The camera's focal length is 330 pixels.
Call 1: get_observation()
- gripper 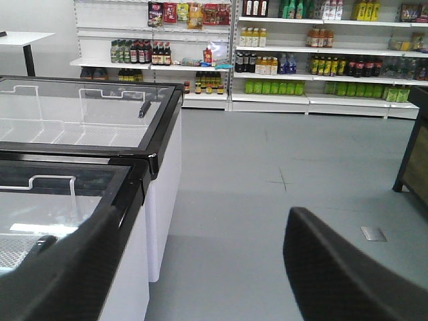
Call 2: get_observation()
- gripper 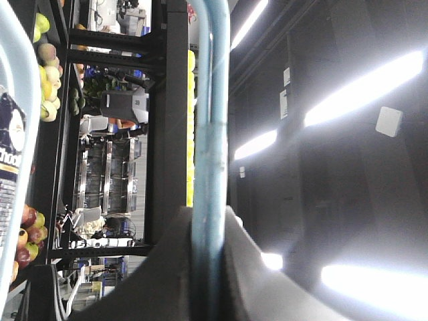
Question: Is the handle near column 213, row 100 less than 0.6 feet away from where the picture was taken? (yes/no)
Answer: Yes.

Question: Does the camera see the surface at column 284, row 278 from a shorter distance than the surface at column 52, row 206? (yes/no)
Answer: Yes.

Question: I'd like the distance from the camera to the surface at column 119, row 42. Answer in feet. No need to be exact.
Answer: Around 6 feet.

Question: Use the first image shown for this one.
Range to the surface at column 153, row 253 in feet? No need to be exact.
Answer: It's roughly 4 feet from the lens.

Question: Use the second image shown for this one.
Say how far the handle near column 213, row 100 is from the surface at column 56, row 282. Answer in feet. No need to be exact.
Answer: Somewhere around 1 foot.

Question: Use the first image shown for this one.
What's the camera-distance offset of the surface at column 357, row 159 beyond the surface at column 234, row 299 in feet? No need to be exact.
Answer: by 4 feet

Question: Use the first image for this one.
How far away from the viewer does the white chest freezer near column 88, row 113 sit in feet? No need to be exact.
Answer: 4 feet from the camera.

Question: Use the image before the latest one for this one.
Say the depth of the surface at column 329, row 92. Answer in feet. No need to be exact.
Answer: Close to 13 feet.

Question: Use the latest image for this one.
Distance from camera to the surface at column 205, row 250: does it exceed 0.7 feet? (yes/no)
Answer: No.

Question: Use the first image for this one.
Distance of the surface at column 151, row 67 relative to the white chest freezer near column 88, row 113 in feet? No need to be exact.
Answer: Around 8 feet.

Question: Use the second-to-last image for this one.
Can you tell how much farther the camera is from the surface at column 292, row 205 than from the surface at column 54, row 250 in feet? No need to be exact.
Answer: Looks like 7 feet.

